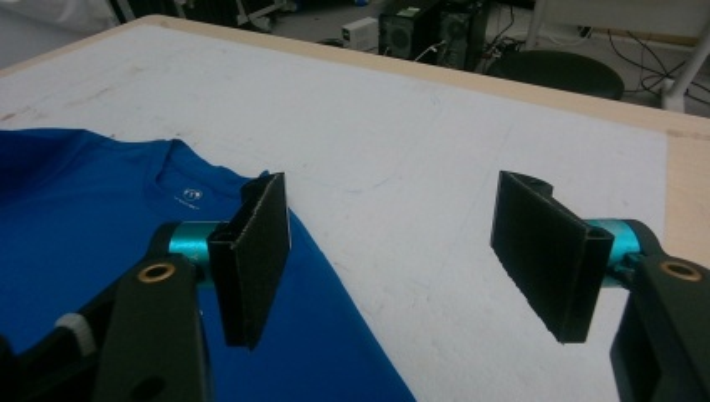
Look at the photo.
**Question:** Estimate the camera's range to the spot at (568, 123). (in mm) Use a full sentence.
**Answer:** The depth of the spot at (568, 123) is 346 millimetres.

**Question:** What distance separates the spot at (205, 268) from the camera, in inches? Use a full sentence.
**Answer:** The spot at (205, 268) appears at a camera distance of 3.0 inches.

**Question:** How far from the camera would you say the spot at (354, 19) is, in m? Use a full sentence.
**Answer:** The spot at (354, 19) is at a depth of 2.589 metres.

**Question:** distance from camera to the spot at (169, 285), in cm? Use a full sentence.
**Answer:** From the viewpoint of this photo, the spot at (169, 285) is 6.3 centimetres away.

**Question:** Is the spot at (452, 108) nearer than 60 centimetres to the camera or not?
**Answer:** yep

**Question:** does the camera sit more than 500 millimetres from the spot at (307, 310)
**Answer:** nope

